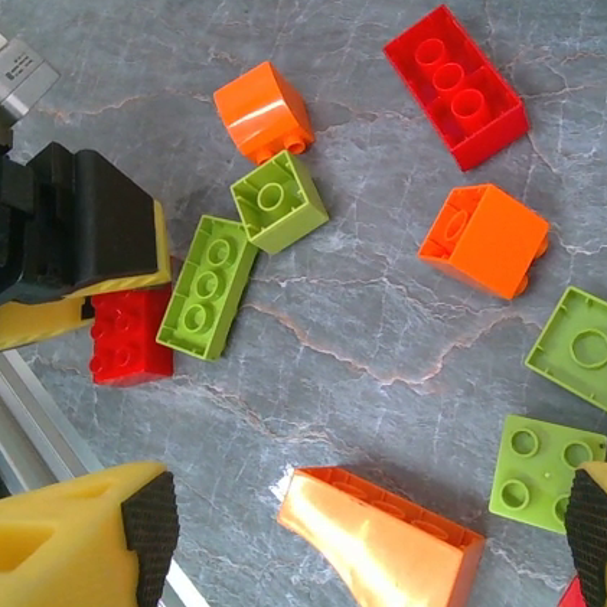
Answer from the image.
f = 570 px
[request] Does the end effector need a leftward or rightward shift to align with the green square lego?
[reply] For alignment with the green square lego, the direction of travel is right.
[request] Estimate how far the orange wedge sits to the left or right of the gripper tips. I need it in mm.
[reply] Seen from the wrist camera, the orange wedge is offset from the fingertips by 5 mm right.
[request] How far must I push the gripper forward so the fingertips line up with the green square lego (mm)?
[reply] The fingertips would draw level with the green square lego after a forward move of 61 mm.
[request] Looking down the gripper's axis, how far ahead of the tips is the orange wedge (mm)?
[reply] The orange wedge lies ahead of the gripper tips, along the gripper axis, by 53 mm.
